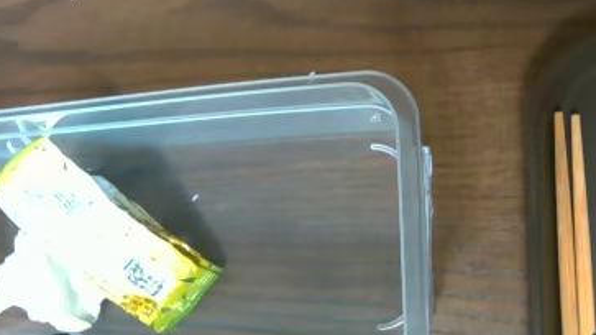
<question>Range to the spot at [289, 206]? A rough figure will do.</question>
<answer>About 12 inches.</answer>
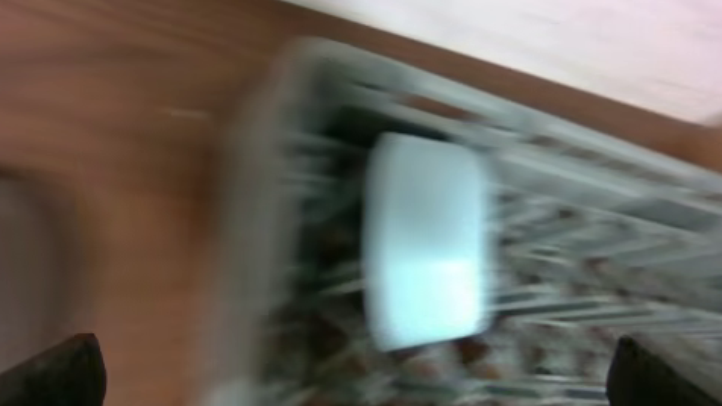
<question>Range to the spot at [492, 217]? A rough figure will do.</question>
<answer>About 15 inches.</answer>
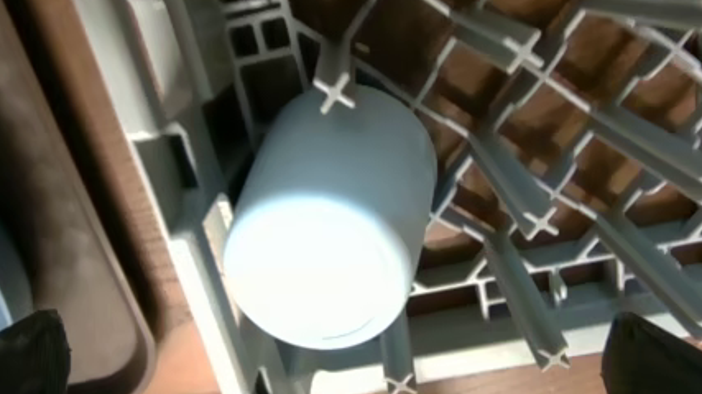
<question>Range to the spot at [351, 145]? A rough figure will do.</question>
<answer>About 7 inches.</answer>
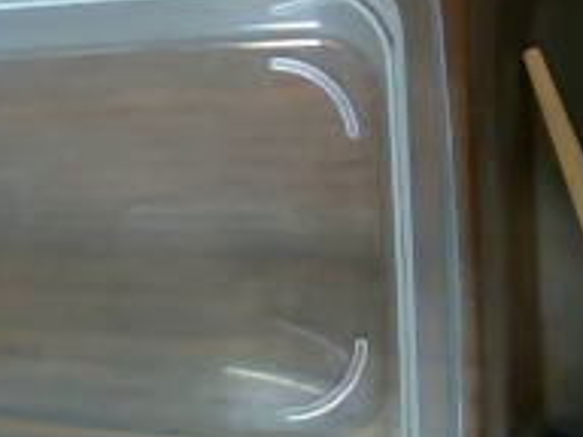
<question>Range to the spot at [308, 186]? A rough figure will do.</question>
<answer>About 11 inches.</answer>
